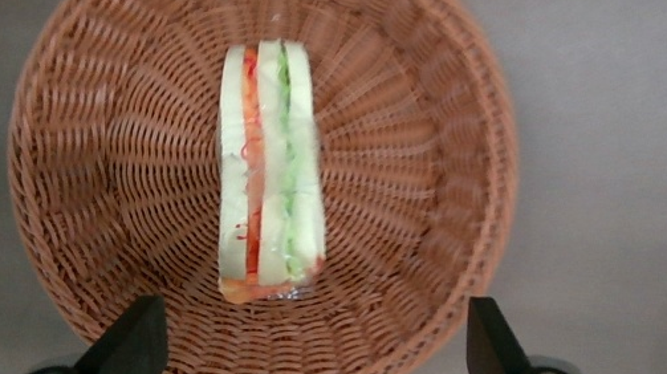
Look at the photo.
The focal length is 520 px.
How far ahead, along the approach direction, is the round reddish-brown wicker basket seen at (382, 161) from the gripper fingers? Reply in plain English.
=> In the pointing direction, the distance still to close between the jaws and the round reddish-brown wicker basket seen at (382, 161) is 171 millimeters.
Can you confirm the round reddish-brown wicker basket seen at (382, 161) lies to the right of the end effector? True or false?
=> true
